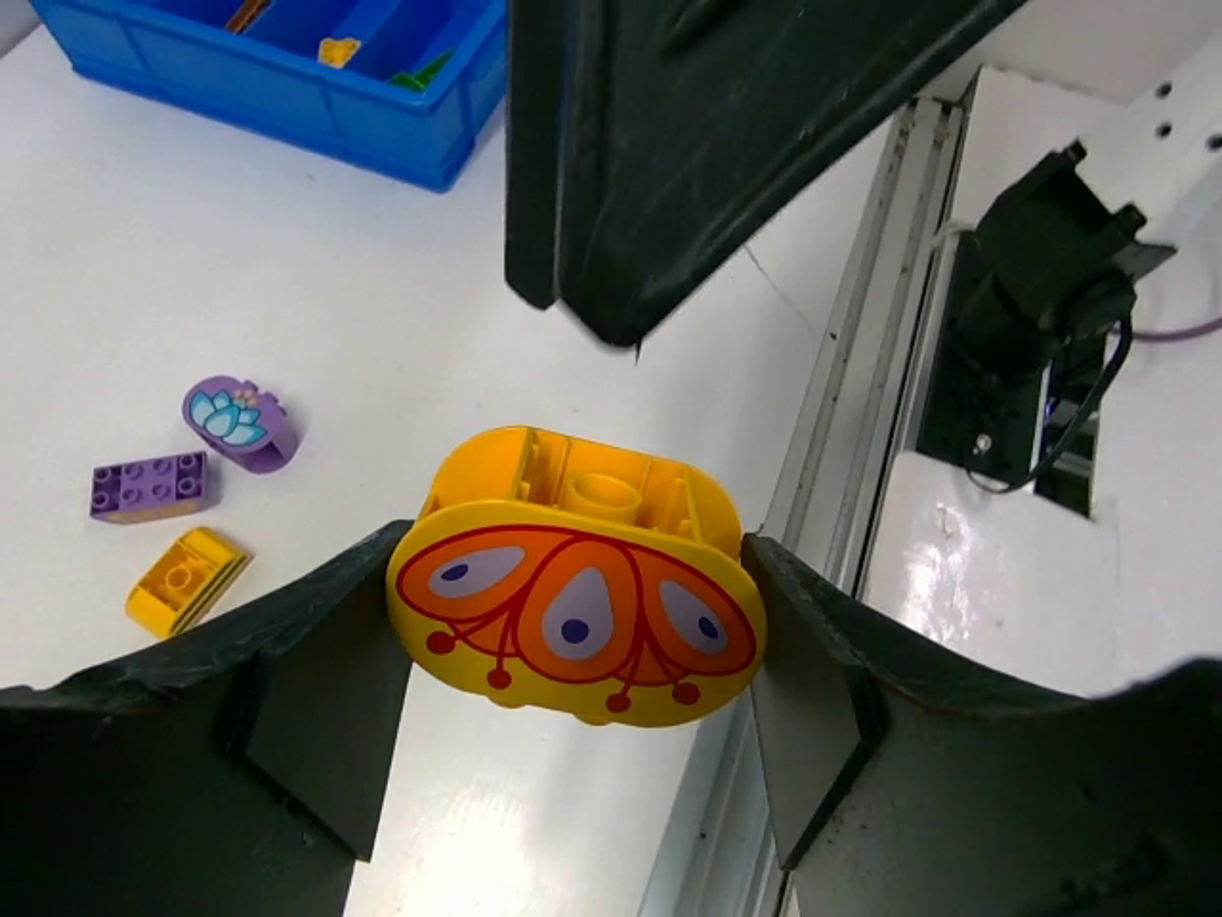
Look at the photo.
Q: Is the purple brick near x=155, y=488's width under 7.9 centimeters?
A: Yes B: No
A: A
Q: I need the length of the purple brick near x=155, y=488.
A: 6.3 centimeters B: 4.5 centimeters
A: A
